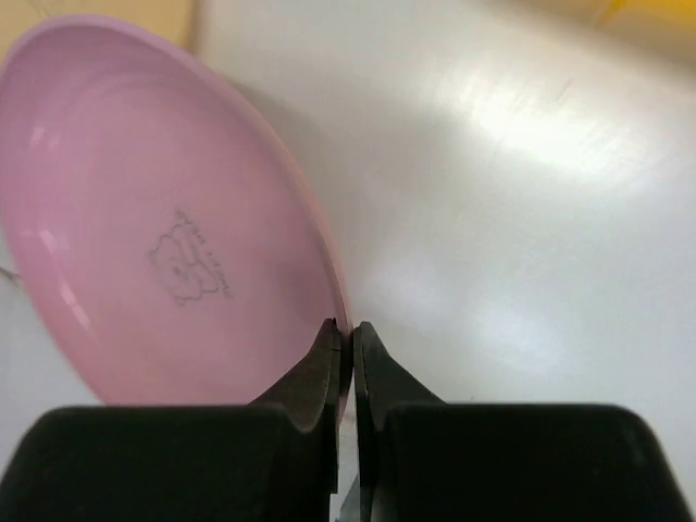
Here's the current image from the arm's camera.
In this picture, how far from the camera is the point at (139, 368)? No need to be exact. Maybe 211 mm.
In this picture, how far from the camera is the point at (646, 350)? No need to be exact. Maybe 254 mm.
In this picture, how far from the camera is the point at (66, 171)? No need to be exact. Maybe 191 mm.
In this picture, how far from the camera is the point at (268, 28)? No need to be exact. Maybe 243 mm.
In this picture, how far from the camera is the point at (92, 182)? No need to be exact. Maybe 189 mm.
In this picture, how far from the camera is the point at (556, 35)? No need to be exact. Maybe 219 mm.
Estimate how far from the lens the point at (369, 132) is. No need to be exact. Close to 248 mm.
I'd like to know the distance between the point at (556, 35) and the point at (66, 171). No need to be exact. Just about 248 mm.
